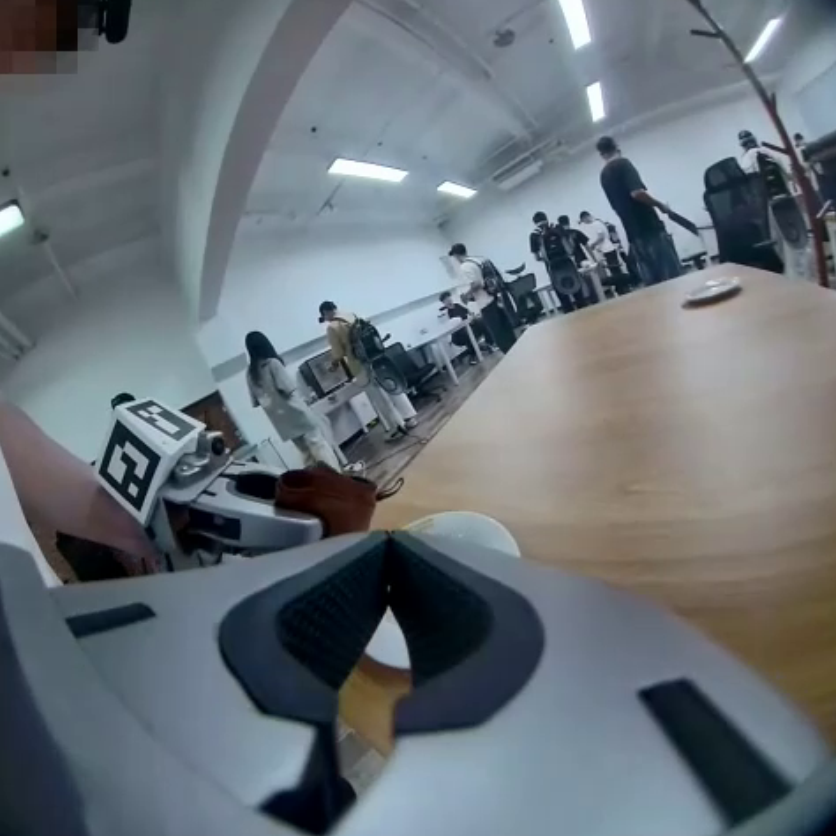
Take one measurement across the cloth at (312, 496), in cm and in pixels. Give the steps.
True span ≈ 8.0 cm
Opposite edges: (275, 488), (374, 510)
Apparent span = sqrt((374 - 275)^2 + (510 - 488)^2) = 101 px
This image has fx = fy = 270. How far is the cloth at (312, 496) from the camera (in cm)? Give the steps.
Distance from the camera = focal length * true span / apparent span = 270 * 8.0 / 101 = 21.4 cm
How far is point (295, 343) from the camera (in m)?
3.05
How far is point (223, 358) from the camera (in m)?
2.44
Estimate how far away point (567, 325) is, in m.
0.74
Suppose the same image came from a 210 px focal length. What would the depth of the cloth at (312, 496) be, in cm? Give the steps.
Distance from the camera = focal length * true span / apparent span = 210 * 8.0 / 101 = 16.6 cm
